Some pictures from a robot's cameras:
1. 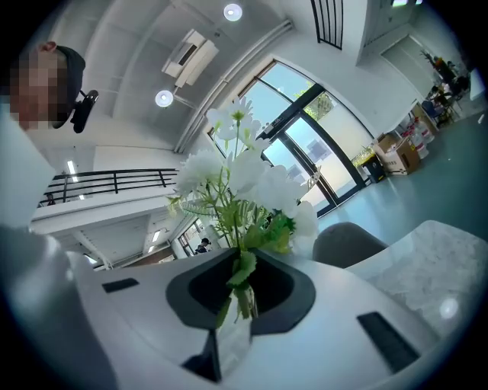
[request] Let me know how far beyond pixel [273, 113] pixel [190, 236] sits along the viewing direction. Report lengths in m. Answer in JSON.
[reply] {"value_m": 2.70}
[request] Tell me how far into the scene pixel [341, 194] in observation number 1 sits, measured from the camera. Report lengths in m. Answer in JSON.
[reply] {"value_m": 2.38}
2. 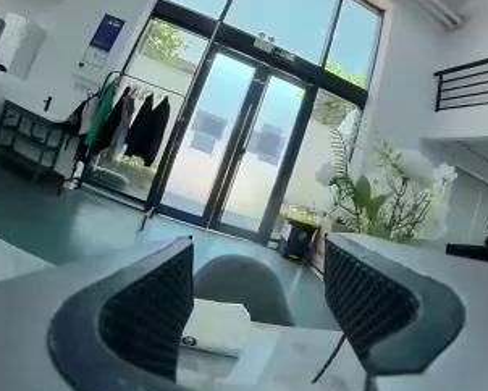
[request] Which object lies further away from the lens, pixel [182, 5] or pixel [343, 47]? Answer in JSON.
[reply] {"value": "pixel [343, 47]"}
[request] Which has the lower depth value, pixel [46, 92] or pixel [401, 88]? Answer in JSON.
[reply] {"value": "pixel [46, 92]"}
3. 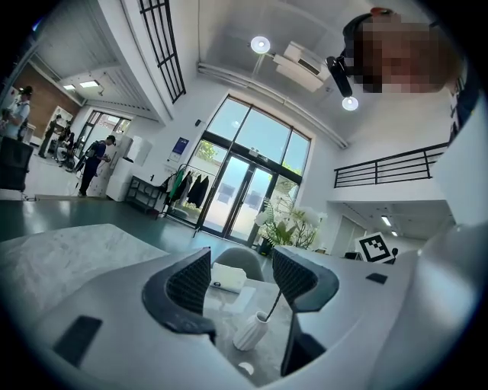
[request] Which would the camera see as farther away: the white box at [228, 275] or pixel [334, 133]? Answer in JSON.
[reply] {"value": "pixel [334, 133]"}
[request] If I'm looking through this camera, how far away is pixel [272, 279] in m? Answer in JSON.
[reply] {"value_m": 1.89}
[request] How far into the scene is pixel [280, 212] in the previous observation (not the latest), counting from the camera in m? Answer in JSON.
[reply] {"value_m": 3.66}
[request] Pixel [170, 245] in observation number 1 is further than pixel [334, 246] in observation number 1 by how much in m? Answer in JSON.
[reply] {"value_m": 5.66}
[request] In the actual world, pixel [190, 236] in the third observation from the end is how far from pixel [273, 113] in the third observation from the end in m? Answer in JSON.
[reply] {"value_m": 6.52}
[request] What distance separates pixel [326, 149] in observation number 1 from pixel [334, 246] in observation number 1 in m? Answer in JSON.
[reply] {"value_m": 2.84}
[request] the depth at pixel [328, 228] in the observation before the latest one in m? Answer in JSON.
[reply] {"value_m": 3.26}
